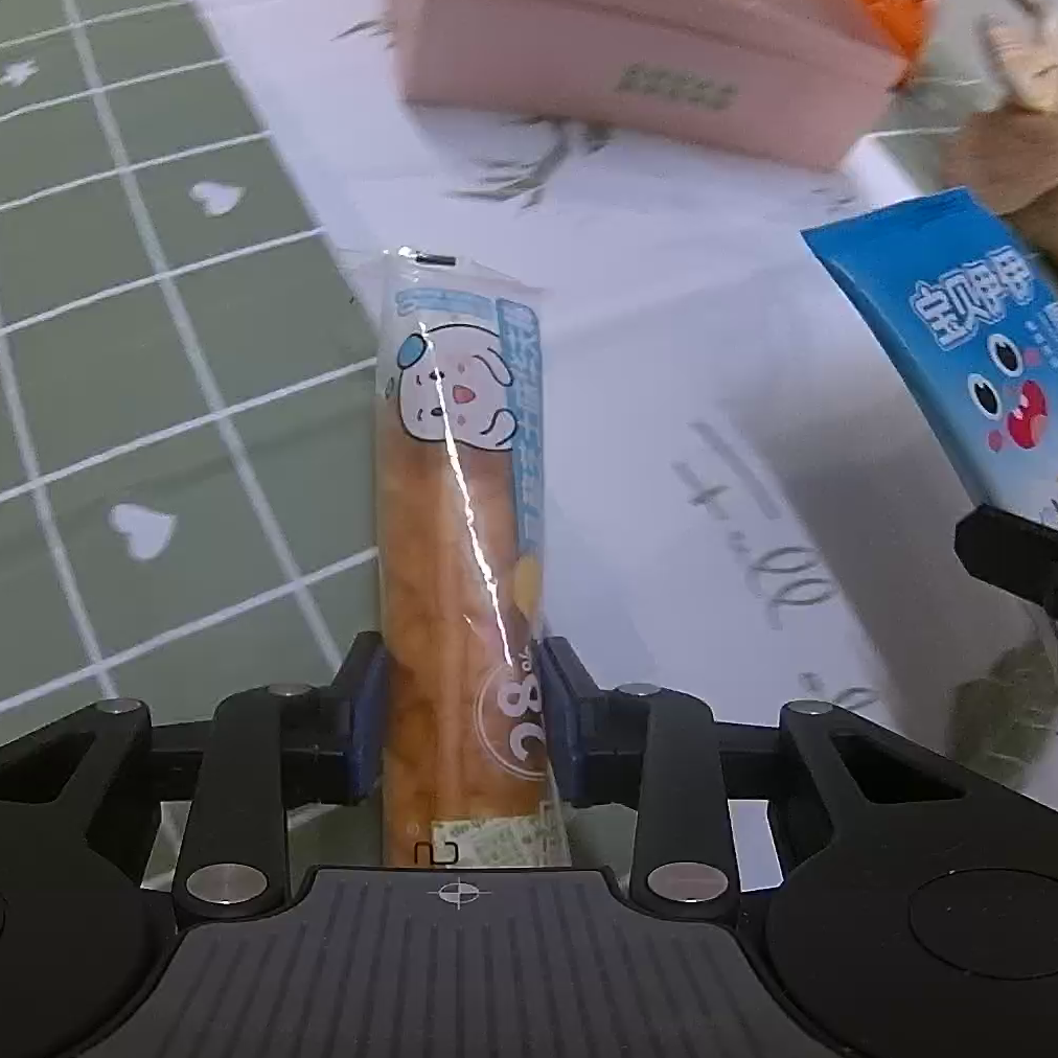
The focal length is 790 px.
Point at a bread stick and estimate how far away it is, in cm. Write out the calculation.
Position in the image: (460, 508)
Endpoints: (379, 559), (542, 555)
Apparent span = sqrt((542 - 379)**2 + (559 - 555)**2) = 163 px
Real span ~ 3.0 cm
Depth = focal length * real span / apparent span = 790 * 3.0 / 163 = 14.5 cm
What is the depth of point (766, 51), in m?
0.23
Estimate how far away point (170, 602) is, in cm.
15.8
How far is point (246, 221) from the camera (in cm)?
20.7
